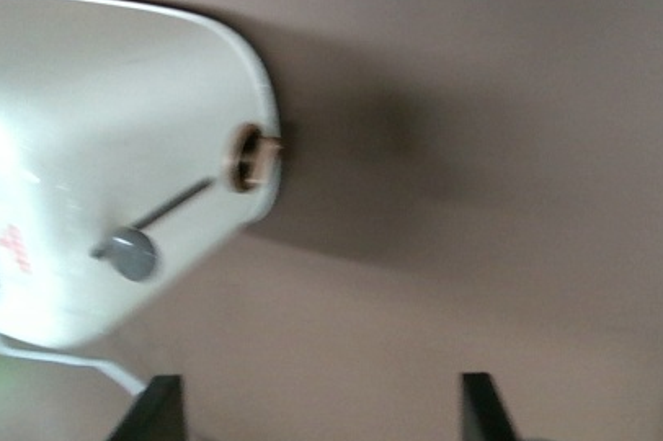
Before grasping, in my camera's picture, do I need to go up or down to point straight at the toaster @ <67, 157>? Up.
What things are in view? White toaster, pale cord, brown surface, black gripper fingers
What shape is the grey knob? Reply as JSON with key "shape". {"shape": "round"}
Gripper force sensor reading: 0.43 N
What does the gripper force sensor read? The gripper force sensor reads 0.43 N.
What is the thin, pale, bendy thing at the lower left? It looks like a power cord.
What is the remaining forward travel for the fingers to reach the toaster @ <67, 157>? 4.0 inches.
